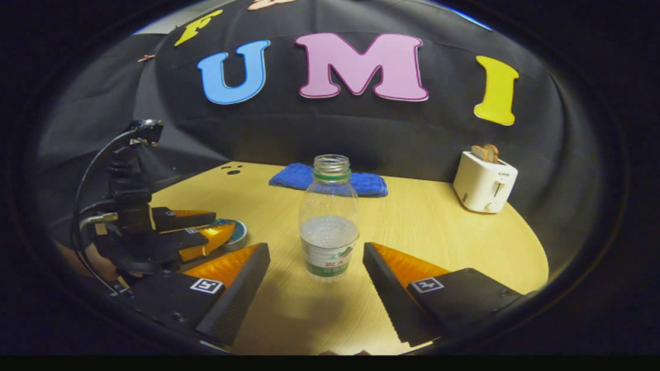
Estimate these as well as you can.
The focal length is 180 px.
Along the camera's viewing axis, the wooden table at x=440, y=233 is 31.9 cm out.
Between the folded blue cloth at x=356, y=181 and the point at x=269, y=307, the more distant from the lens is the folded blue cloth at x=356, y=181.
The range from the camera to the point at x=273, y=120 is 55.6 cm.
The range from the camera to the point at x=221, y=188 is 50.3 cm.
